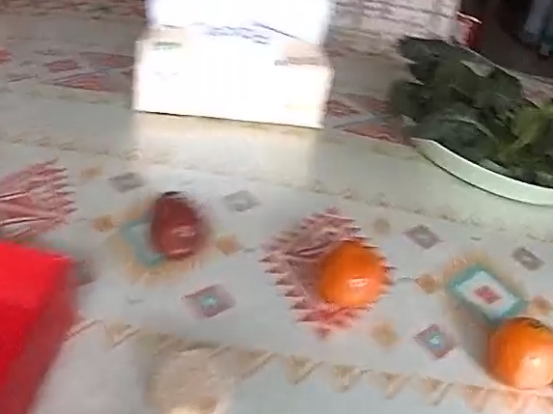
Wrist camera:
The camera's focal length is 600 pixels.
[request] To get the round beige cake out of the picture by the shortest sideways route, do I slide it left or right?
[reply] left
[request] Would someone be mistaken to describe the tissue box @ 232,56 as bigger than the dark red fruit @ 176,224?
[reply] no
